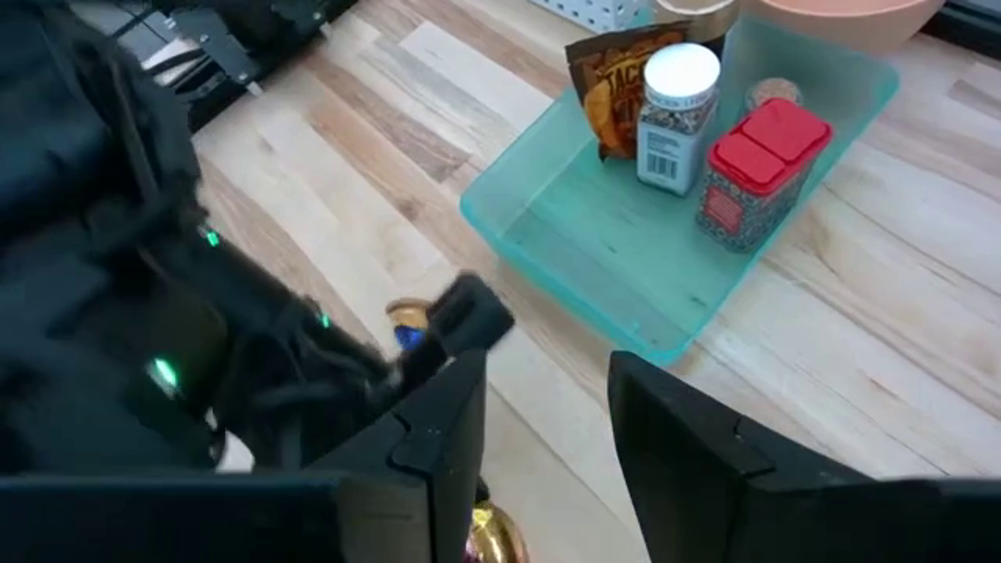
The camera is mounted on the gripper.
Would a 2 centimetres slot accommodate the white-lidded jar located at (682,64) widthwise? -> No
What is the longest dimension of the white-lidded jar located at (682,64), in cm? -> 10.4 centimetres
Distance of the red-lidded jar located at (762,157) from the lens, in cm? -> 30.6 centimetres
